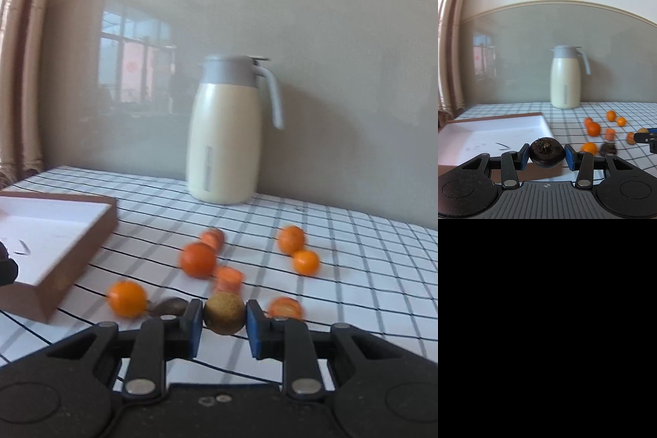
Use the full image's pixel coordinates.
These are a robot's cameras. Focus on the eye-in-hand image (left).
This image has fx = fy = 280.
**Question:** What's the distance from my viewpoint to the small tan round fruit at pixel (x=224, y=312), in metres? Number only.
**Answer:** 0.122

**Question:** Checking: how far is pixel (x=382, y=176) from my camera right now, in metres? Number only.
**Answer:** 0.526

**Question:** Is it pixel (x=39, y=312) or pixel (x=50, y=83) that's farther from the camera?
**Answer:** pixel (x=50, y=83)

